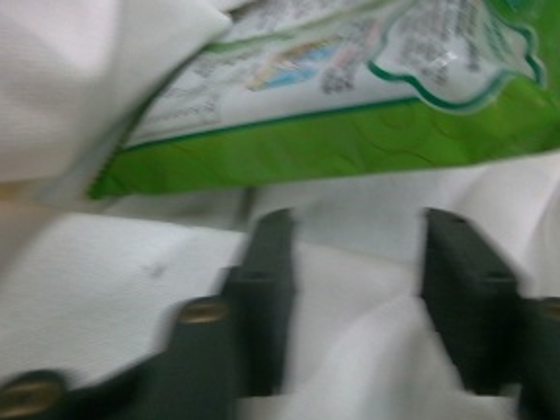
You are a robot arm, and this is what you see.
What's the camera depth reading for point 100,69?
Point 100,69 sits about 11.3 centimeters away.

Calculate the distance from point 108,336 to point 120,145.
Roughly 6.7 centimeters in a straight line.

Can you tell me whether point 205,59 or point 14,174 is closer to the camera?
Point 14,174 is nearer.

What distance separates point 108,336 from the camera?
It's 9.6 centimeters away.

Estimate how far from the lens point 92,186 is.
Somewhere near 14.0 centimeters.

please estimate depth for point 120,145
14.1 centimeters or so.

